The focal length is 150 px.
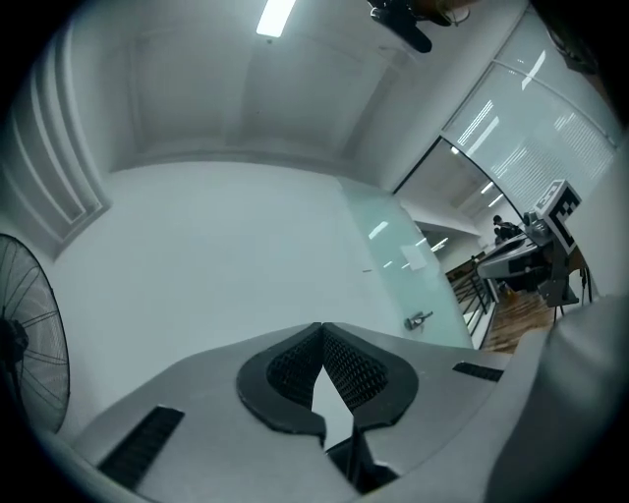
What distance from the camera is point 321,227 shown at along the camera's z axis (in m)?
1.04

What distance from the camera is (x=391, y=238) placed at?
3.924 ft

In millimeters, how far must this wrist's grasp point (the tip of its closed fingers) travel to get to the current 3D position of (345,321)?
723

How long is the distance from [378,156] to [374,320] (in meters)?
2.10

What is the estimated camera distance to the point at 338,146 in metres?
2.02

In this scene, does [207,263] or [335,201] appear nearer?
[207,263]

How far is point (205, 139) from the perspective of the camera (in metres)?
1.32

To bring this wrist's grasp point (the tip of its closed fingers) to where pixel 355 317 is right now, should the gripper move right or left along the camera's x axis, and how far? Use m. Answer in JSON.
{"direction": "right", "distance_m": 0.199}

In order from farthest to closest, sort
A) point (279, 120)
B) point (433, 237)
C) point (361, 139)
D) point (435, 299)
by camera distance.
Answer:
1. point (433, 237)
2. point (361, 139)
3. point (279, 120)
4. point (435, 299)

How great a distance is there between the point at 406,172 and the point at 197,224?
206.8 cm

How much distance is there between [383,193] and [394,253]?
0.92 m

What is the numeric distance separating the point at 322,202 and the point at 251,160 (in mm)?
1004

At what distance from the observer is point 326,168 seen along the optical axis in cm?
192.4

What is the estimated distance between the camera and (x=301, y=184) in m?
1.23

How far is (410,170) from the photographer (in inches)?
56.82

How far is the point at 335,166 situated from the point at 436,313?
2182 millimetres

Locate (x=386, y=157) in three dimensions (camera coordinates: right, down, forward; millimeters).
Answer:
(926, -1262, 1712)

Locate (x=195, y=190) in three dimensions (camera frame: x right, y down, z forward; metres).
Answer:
(-0.864, -0.431, 0.832)

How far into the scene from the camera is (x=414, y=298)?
925mm

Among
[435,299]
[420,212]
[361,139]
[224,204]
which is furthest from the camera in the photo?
[420,212]

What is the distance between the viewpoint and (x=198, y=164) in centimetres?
96.7

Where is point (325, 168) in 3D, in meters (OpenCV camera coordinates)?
(0.110, -1.149, 1.911)

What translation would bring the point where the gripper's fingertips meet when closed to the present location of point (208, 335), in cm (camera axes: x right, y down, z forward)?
(-46.6, 30.2, 38.5)

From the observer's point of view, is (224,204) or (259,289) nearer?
(259,289)

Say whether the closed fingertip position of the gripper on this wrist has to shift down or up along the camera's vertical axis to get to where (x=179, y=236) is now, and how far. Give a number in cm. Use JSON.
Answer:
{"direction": "up", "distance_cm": 13.6}

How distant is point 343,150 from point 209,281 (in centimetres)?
245.6

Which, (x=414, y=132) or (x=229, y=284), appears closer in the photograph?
(x=229, y=284)
